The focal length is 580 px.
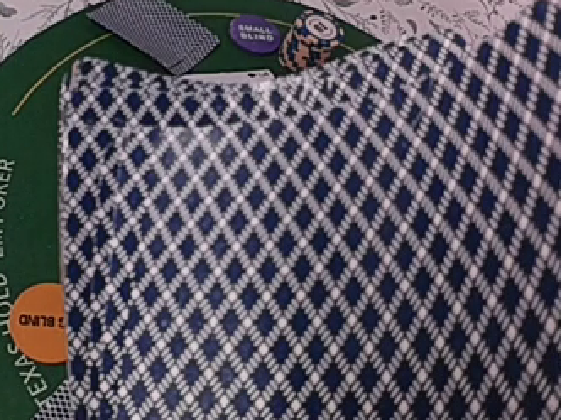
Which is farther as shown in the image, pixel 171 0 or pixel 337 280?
pixel 171 0

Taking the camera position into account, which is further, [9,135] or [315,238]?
[9,135]

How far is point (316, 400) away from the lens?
2.29 inches

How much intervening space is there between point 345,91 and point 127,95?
0.101 ft

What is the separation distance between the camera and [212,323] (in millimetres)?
64

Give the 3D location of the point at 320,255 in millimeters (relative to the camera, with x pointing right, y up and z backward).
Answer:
(4, -5, -63)

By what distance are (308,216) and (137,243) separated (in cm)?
2.1

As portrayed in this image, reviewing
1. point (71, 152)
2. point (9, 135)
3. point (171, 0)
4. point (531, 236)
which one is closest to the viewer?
point (531, 236)

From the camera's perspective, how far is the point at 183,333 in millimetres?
64

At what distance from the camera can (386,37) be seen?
546 mm

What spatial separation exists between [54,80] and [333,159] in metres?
0.377

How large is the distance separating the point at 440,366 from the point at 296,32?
422 millimetres

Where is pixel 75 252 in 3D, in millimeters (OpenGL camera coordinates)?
(-26, -5, -70)

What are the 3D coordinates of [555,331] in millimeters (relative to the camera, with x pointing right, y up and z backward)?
(25, -11, -47)

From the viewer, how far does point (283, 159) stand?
6.8 centimetres

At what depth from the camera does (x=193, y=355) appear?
6.3cm

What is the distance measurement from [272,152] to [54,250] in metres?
0.297

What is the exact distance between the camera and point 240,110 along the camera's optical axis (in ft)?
0.239

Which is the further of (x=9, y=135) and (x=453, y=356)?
(x=9, y=135)

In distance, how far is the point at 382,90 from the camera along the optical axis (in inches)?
2.53

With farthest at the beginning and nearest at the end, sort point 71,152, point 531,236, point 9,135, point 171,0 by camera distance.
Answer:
point 171,0
point 9,135
point 71,152
point 531,236

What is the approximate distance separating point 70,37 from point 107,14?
3.8cm

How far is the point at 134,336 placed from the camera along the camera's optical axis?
6.5 centimetres
